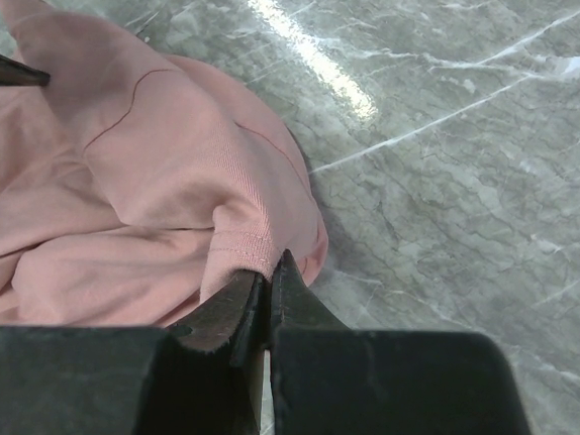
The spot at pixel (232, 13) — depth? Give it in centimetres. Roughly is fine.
28

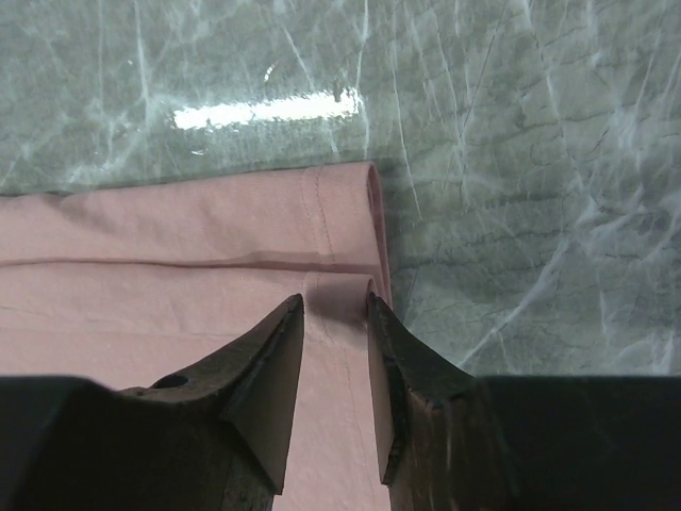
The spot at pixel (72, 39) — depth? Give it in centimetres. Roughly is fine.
18

